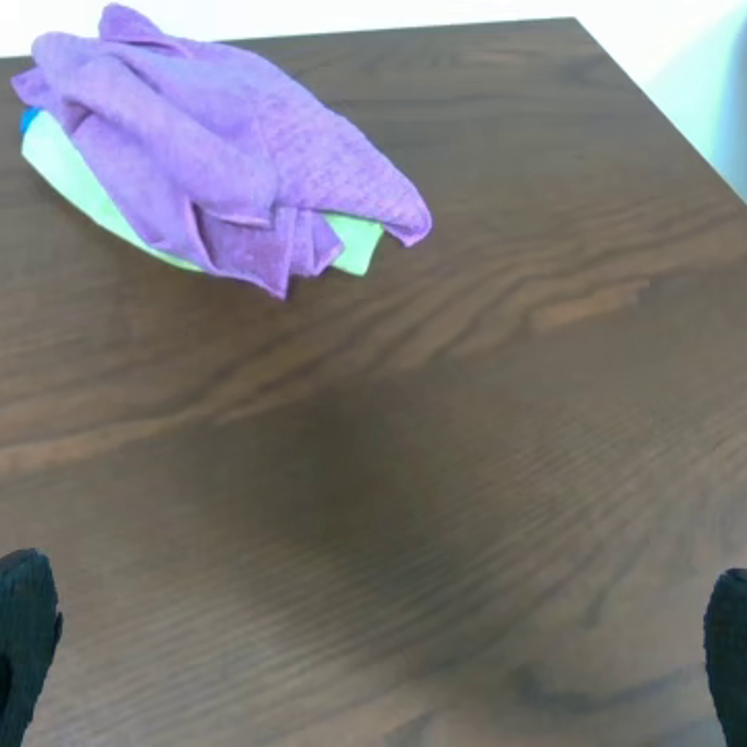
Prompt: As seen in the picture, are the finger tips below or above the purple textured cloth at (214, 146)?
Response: Below.

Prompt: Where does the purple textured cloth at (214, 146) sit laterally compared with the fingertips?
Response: Left: 9.2 cm.

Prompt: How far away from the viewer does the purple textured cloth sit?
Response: 36.9 cm.

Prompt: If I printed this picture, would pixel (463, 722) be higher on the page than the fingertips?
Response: No.

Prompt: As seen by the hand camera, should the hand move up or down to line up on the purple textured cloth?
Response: Up.

